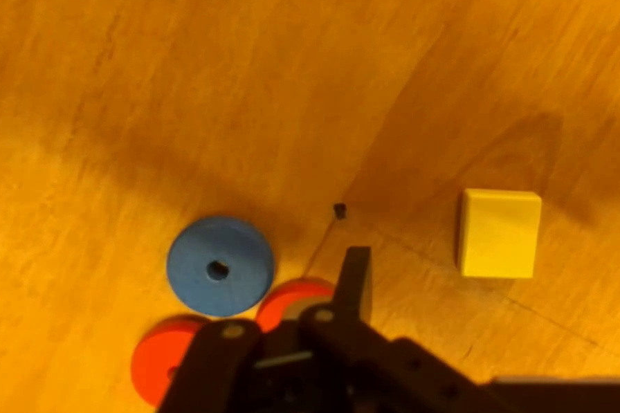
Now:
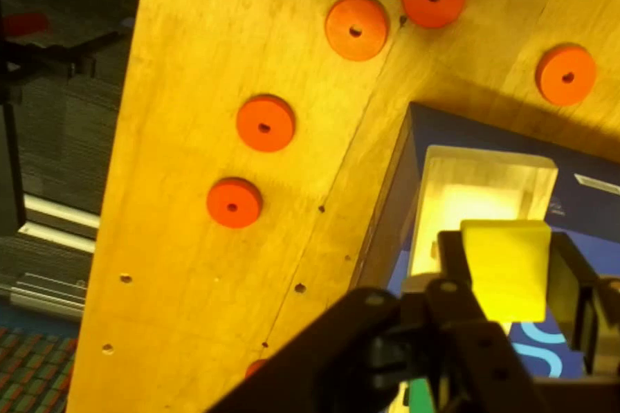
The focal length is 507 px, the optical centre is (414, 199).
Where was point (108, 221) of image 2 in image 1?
out of view
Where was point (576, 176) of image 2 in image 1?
out of view
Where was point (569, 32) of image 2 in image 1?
hidden
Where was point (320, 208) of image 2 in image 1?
out of view
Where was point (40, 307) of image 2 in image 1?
out of view
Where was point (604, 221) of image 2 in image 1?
out of view
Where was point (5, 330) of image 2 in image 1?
out of view
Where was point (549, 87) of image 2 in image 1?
out of view
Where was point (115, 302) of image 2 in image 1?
out of view
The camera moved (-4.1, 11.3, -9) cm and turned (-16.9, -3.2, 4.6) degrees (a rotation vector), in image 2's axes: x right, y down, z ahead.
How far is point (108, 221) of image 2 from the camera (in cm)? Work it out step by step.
Same point in image 1: out of view, so can't triangulate
Estimated depth ≈ 36.8 cm
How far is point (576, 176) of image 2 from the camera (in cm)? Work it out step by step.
Same point in image 1: out of view, so can't triangulate
Estimated depth ≈ 31.3 cm
